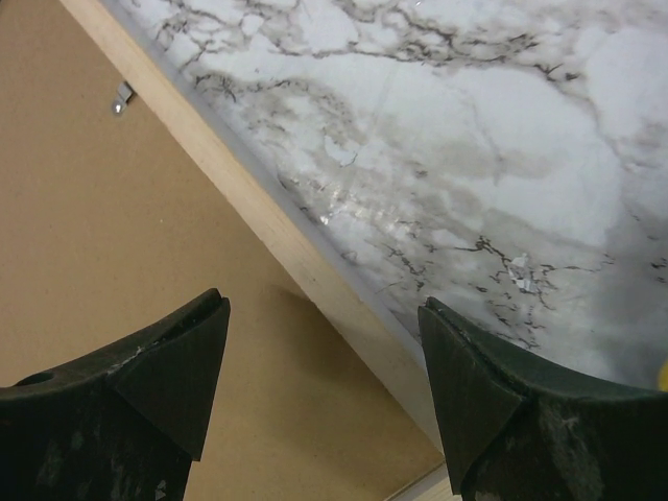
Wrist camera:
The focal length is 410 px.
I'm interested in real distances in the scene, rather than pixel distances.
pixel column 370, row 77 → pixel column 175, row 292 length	13.2cm.
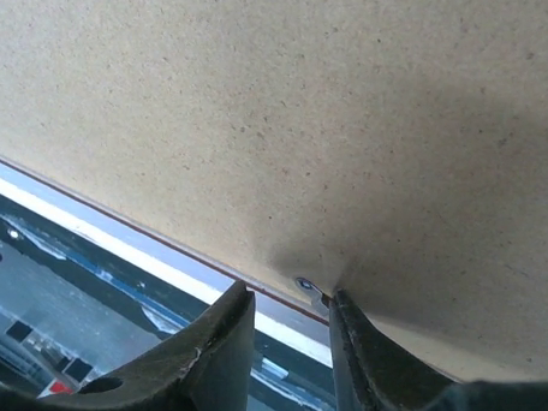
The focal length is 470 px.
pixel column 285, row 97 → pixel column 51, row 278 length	35.2cm.
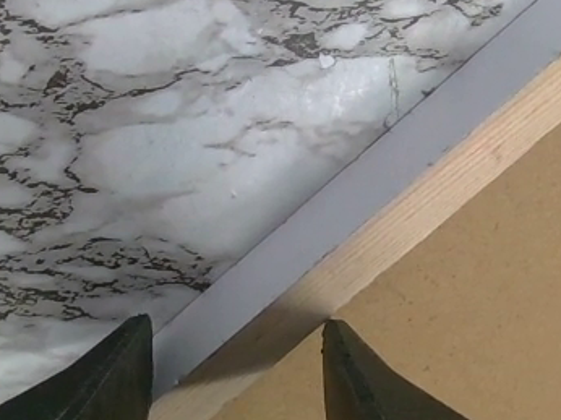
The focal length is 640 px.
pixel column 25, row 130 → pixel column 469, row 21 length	9.9cm.
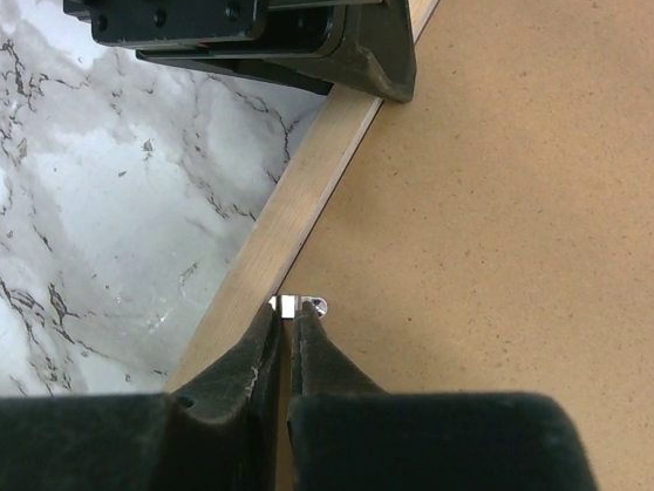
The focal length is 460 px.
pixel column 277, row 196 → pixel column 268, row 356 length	6.7cm.
